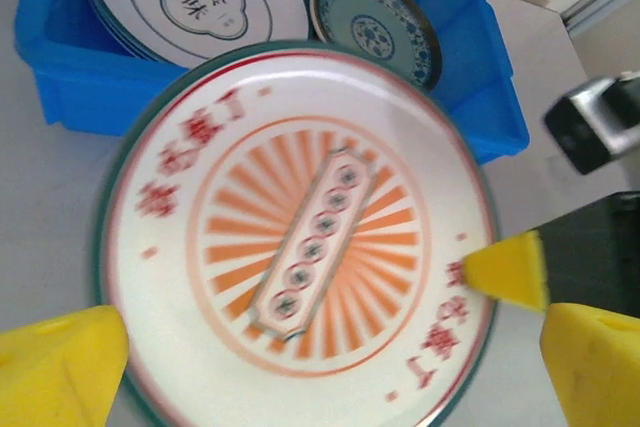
Input: What forward distance along the approach axis separates the fingertips from the orange-striped plate near column 305, row 236 in inches? A rough figure will do.
Output: 3
Input: In the image from the wrist camera, what shift lines the gripper up on the blue bin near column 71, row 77 in inches? A rough figure will do.
Output: left: 5 and up: 1
Input: my fingertips and the teal patterned plate near column 374, row 23, less than 30 inches apart? Yes or no?
Output: yes
Input: Tell me the along-axis distance from the gripper's tips to the blue bin. Measure in inches. A rough figure will do.
Output: 5
Input: Gripper needs to go left or right to reach the orange-striped plate near column 305, row 236?
Output: left
